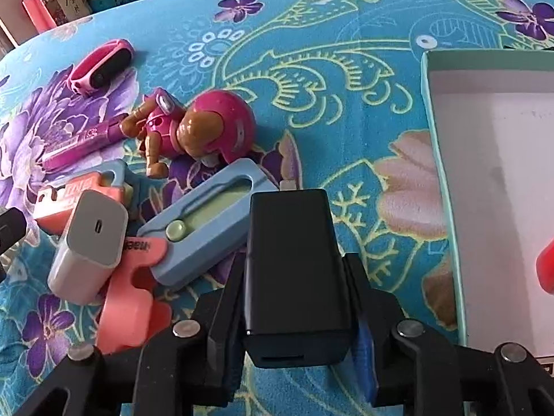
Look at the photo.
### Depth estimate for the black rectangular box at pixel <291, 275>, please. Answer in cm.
9.5 cm

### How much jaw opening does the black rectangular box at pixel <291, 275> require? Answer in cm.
2.8 cm

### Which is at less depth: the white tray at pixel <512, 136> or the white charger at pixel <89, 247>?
the white charger

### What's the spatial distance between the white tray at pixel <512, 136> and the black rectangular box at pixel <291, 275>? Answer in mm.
145 mm

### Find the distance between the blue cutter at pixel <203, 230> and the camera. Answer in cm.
15.3 cm

